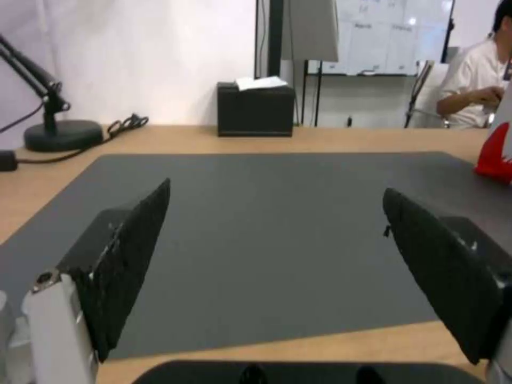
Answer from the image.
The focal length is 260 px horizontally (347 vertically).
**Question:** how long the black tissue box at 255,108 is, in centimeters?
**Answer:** 19.6 cm

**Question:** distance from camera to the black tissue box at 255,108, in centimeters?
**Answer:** 64.1 cm

